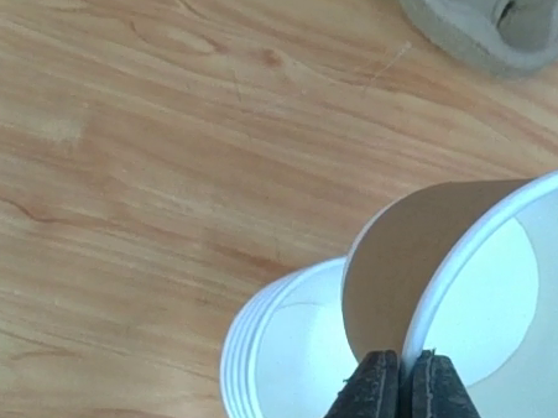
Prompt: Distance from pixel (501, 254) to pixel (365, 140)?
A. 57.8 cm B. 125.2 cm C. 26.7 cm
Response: C

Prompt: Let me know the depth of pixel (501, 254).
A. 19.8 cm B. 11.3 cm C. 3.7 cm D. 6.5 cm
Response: A

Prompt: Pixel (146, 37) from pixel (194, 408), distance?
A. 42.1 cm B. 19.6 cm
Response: B

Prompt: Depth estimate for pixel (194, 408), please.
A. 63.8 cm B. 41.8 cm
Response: B

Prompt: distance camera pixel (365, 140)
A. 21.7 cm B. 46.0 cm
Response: B

